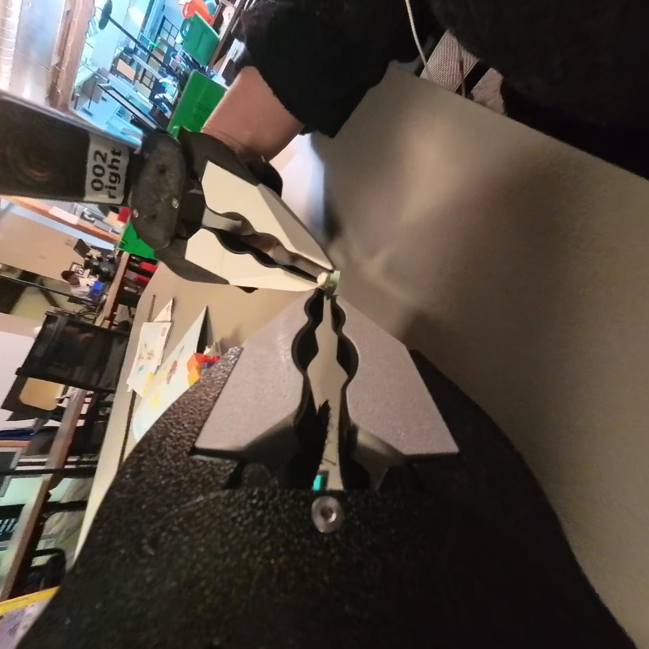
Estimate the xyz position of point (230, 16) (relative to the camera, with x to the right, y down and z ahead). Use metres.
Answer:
(-0.944, -3.106, 2.741)

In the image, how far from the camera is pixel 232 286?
0.32 meters

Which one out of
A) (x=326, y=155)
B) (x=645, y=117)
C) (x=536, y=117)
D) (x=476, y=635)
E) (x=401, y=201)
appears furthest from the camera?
(x=326, y=155)

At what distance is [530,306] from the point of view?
103mm

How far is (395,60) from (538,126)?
17.1 cm

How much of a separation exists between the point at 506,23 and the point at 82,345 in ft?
7.84

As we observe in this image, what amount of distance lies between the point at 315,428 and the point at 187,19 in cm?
452.5

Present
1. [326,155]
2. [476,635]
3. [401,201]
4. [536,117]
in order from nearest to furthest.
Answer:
[476,635]
[536,117]
[401,201]
[326,155]

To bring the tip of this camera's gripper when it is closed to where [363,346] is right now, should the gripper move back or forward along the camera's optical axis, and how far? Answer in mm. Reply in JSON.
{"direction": "back", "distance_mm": 55}

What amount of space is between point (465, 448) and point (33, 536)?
2813 mm

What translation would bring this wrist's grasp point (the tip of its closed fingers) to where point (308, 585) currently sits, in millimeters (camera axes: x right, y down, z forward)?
(-3, 55, -111)

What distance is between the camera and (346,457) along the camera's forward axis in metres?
0.14

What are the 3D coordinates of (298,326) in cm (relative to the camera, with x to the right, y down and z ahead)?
(-1.0, 0.1, 10.6)

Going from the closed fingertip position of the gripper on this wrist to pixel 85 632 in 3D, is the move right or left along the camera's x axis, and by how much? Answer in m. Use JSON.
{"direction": "left", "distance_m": 0.033}

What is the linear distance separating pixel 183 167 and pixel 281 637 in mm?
211

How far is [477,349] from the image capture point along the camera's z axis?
4.41 inches

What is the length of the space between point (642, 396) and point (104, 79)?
24.325 ft

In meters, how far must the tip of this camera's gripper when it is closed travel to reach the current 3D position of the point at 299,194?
0.17

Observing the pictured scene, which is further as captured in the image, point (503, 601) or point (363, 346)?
point (363, 346)

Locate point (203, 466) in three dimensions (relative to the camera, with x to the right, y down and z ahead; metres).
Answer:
(-0.027, 0.032, 0.061)

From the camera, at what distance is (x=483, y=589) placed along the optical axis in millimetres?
41

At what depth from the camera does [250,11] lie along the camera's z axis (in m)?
0.23

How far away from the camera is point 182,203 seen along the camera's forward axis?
17.7cm

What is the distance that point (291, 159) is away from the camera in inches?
12.33

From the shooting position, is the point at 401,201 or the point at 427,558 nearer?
the point at 427,558

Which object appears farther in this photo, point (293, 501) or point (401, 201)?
point (401, 201)

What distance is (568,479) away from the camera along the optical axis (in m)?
0.08
